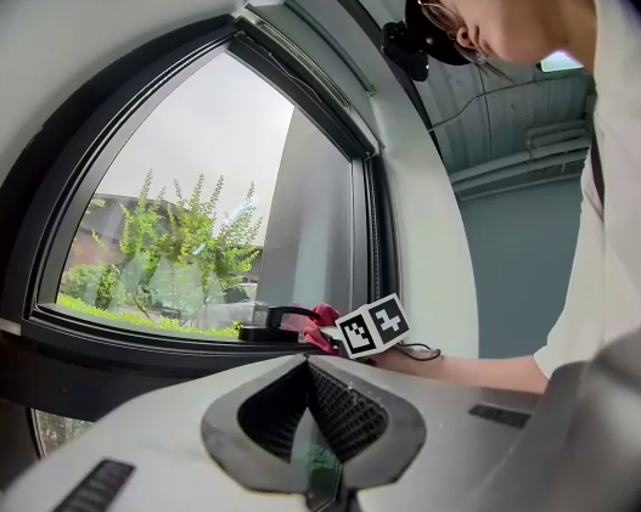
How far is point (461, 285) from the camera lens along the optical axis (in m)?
0.46

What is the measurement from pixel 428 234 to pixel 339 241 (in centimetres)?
30.7

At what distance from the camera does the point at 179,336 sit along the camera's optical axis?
172 millimetres

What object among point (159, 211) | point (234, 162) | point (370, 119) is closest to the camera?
point (159, 211)

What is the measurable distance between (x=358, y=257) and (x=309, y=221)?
19.8 cm

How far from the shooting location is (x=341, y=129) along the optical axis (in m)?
0.61

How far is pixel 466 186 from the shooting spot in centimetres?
157.6

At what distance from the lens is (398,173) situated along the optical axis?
0.69 meters

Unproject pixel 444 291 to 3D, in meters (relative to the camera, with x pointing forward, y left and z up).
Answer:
(0.482, -0.364, -0.100)

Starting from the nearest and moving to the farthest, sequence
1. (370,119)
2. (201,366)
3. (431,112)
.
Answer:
(201,366), (370,119), (431,112)

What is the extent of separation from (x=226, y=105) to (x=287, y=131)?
0.21 meters

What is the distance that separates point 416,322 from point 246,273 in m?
0.50

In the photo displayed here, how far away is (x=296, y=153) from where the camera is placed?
0.55 meters

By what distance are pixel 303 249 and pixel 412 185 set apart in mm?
481

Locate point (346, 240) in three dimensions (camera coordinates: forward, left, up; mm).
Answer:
(662, -93, 57)

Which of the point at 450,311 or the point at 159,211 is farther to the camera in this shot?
the point at 450,311

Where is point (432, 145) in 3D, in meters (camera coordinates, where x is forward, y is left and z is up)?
(0.621, -0.451, 0.441)

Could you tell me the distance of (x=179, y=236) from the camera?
10.35 inches

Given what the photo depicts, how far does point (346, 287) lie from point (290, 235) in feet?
0.84

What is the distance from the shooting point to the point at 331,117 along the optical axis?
0.57 metres

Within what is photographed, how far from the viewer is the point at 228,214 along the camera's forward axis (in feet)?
1.13

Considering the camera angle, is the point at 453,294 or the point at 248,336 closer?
the point at 248,336
